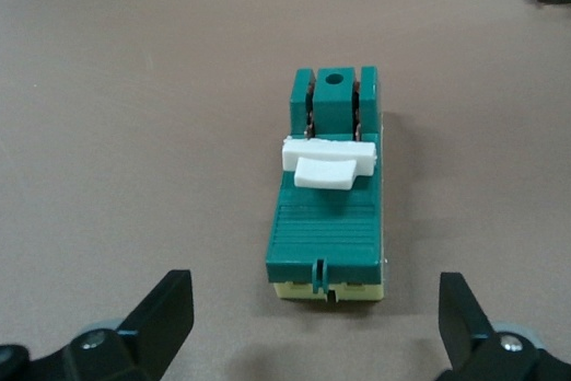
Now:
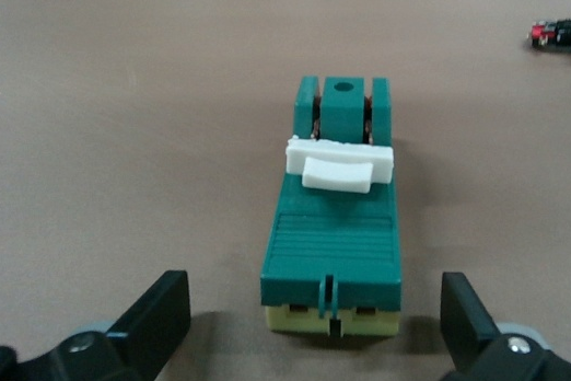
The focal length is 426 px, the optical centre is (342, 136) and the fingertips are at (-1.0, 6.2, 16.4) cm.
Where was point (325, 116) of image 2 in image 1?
[317, 110]
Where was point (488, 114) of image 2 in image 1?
[482, 79]
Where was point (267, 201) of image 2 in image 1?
[275, 183]
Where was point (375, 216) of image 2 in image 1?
[361, 204]
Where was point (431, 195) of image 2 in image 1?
[420, 169]
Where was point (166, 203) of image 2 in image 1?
[189, 188]
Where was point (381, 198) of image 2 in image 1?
[367, 186]
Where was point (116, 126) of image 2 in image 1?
[139, 113]
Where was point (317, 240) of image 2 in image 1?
[311, 229]
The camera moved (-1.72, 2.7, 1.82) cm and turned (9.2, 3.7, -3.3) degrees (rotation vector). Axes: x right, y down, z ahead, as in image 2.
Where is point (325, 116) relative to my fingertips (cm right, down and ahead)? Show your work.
In image 1: (317, 110)
Lens distortion: small
Corrected for the turn = (317, 110) rotated by (-9.2, -3.7, 3.3) degrees = (289, 176)
Disparity in y = 176 - 116 = 60 px
Pixels from centre = 176 - 136 = 40 px
Depth = (focal length * move down - pixels from centre * move ahead) / disparity = (426 * 2.7 - 40 * 1.82) / 60 = (1150.2 - 72.8) / 60 = 1077.4 / 60 = 18.0 cm
Right of the camera = (x - centre x) * depth / focal length = (325 - 342) * 18.0 / 426 = -0.7 cm
Down from the camera = (y - centre y) * depth / focal length = (116 - 136) * 18.0 / 426 = -0.8 cm
Offset = (right, down, depth) - fingertips = (-0.7, -0.8, 18.0) - (-1.0, 6.2, 16.4) = (0.3, -7.0, 1.6) cm
Would the fingertips close on that exact spot? no
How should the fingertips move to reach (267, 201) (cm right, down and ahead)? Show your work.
In image 1: (275, 183)
Lens distortion: small
Corrected for the turn = (275, 183) rotated by (-9.2, -3.7, 3.3) degrees = (239, 250)
Disparity in y = 250 - 201 = 49 px
Pixels from centre = 250 - 136 = 114 px
Depth = (focal length * move down - pixels from centre * move ahead) / disparity = (426 * 2.7 - 114 * 1.82) / 49 = (1150.2 - 207.48) / 49 = 942.72 / 49 = 19.2 cm
Right of the camera = (x - centre x) * depth / focal length = (267 - 342) * 19.2 / 426 = -3.4 cm
Down from the camera = (y - centre y) * depth / focal length = (201 - 136) * 19.2 / 426 = 2.9 cm
Offset = (right, down, depth) - fingertips = (-3.4, 2.9, 19.2) - (-1.0, 6.2, 16.4) = (-2.4, -3.3, 2.8) cm
Would the fingertips close on that exact spot? no
